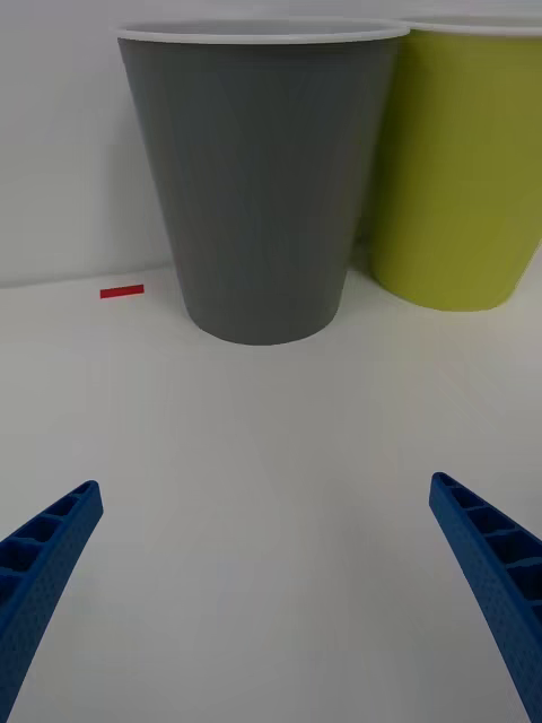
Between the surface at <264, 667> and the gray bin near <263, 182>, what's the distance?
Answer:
27.9 cm
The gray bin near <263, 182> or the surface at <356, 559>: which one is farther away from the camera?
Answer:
the gray bin near <263, 182>
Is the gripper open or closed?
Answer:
The gripper is open.
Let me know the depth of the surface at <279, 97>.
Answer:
25.7 cm
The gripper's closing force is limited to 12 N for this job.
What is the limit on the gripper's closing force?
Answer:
12 N
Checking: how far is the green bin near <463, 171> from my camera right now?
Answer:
35.3 cm
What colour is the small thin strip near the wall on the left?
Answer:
The small strip is red.
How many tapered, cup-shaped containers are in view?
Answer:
Two containers
